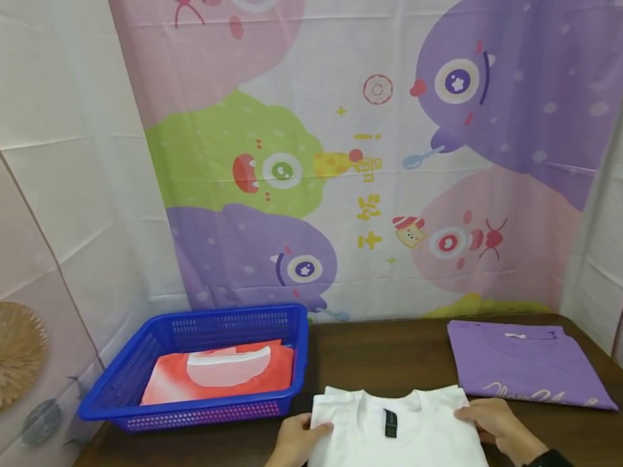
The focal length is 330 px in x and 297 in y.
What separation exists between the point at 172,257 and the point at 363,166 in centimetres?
46.0

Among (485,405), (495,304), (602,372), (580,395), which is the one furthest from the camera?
(495,304)

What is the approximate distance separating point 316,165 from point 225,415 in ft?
1.716

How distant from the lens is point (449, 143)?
0.631 m

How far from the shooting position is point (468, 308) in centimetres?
82.5

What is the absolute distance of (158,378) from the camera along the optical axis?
69.3 cm

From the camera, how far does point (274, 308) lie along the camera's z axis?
30.07 inches

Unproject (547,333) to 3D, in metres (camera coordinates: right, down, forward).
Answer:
(0.536, 0.254, 0.681)

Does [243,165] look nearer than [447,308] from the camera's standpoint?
Yes

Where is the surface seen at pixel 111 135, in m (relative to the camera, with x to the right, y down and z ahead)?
(-0.352, -0.195, 0.636)

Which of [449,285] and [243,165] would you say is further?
[449,285]

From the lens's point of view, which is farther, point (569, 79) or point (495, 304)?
point (495, 304)

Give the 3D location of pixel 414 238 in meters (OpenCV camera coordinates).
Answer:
(0.241, 0.012, 0.736)

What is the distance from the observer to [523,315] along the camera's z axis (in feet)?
2.652

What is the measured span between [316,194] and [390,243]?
0.714ft

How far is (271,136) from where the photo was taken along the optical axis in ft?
2.153

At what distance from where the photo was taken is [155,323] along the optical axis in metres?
0.746

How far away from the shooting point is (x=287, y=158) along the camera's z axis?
67.6 cm

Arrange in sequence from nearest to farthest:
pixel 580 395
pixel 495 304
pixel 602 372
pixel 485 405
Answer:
pixel 485 405 → pixel 580 395 → pixel 602 372 → pixel 495 304

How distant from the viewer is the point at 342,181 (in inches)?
27.18

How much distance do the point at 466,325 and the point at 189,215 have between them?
2.269 ft

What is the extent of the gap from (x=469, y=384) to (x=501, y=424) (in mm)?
172

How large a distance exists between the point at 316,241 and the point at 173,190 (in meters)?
0.331
